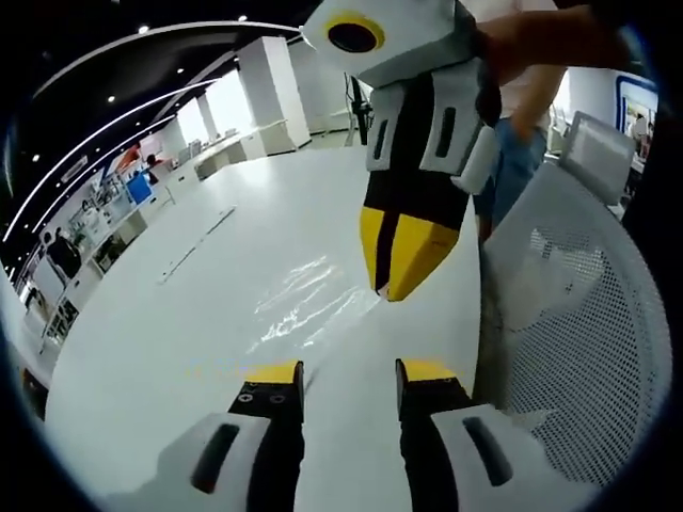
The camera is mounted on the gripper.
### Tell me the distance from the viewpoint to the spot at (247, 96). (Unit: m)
roughly 3.478 metres

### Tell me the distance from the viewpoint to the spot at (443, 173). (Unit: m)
roughly 0.091 metres

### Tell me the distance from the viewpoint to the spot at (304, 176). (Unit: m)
roughly 0.628 metres

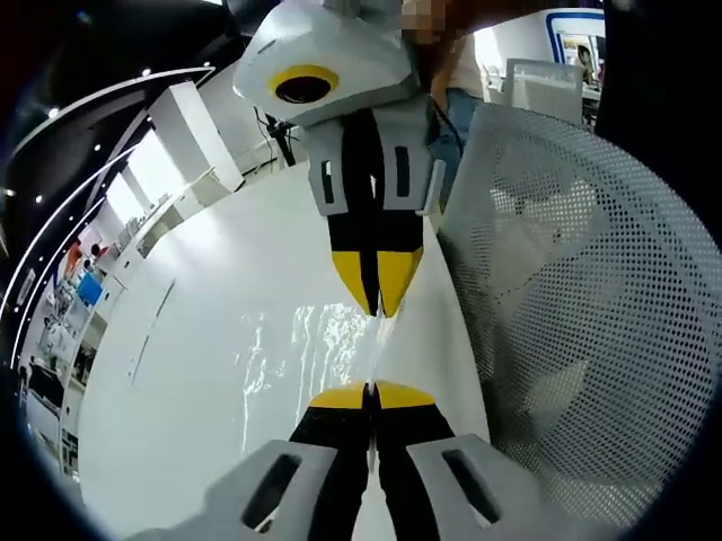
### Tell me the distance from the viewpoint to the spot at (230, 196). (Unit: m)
roughly 0.752 metres

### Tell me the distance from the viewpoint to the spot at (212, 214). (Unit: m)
roughly 0.688 metres

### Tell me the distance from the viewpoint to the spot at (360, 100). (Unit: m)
roughly 0.093 metres

